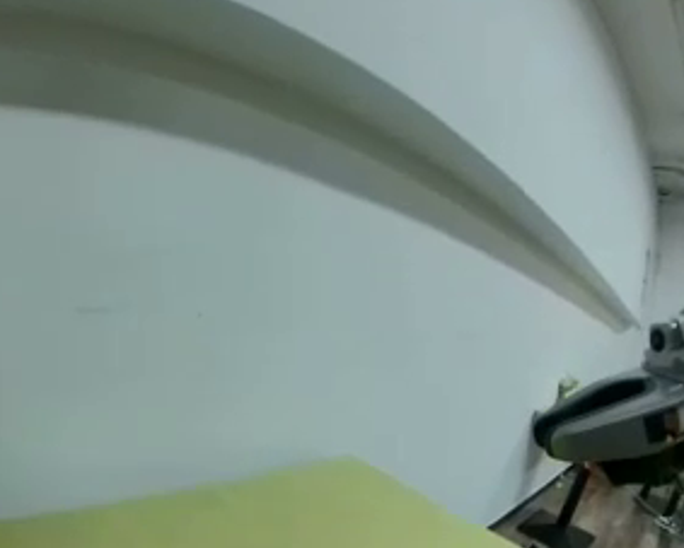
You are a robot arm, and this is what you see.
Q1. Does the surface at (554, 146) appear closer to the camera than the surface at (436, 199) in this picture? Write 1 for yes and 0 for no.
A1. 0

Q2. How far off is the surface at (312, 322) from whoever took this picture? Roughly is fine.
A2. Around 75 centimeters.

Q3. Can you tell how far the surface at (204, 249) is from the camera? Roughly is fine.
A3. Approximately 60 centimeters.

Q4. Where along the depth axis is the surface at (441, 440), counting from the camera? Roughly is fine.
A4. 111 centimeters.

Q5. Is the separation between the surface at (578, 339) and the camera under 100 centimeters? Write 1 for yes and 0 for no.
A5. 0

Q6. Please tell me the depth of the surface at (293, 426) as seen from the camera. Roughly is fine.
A6. Maybe 71 centimeters.

